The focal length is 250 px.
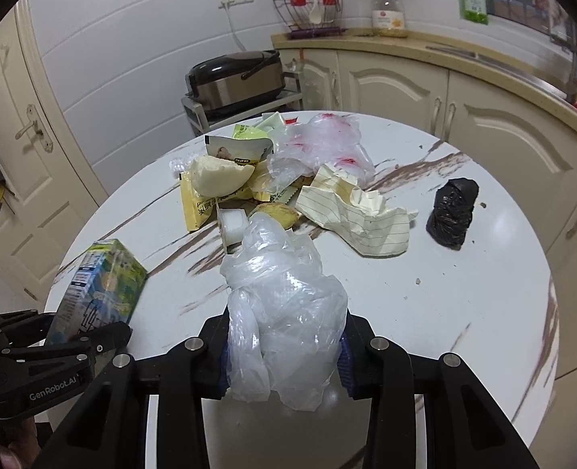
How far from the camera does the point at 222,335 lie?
0.280 ft

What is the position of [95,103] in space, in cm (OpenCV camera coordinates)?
(-78.2, -53.1, 67.0)

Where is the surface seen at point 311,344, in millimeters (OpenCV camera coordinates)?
(9, 40, 85)

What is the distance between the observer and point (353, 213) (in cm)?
16.5

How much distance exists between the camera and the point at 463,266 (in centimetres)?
15.1

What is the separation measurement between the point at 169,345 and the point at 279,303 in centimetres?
11.1

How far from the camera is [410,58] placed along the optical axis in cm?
47.8

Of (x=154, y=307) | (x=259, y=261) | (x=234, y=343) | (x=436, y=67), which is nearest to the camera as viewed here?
(x=234, y=343)

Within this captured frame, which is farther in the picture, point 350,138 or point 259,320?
point 350,138

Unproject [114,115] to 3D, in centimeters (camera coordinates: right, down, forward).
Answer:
(-71.9, -49.4, 75.3)

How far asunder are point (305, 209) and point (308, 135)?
2.81 inches

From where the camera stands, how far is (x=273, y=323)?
0.295 ft

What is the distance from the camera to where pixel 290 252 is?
0.11m

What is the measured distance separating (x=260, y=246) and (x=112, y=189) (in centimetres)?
116.2

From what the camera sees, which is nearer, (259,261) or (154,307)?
(259,261)

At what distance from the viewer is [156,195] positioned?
287 millimetres

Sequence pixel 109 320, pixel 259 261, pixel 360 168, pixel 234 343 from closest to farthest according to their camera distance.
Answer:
pixel 234 343 < pixel 259 261 < pixel 109 320 < pixel 360 168

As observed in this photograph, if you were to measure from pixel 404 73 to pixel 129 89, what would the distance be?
39.33 inches

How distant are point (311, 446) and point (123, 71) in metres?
1.17

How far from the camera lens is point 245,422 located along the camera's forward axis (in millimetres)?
111

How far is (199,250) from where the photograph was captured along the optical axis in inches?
8.13

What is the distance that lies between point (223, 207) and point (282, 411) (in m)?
0.17

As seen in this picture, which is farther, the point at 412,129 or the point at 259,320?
the point at 412,129
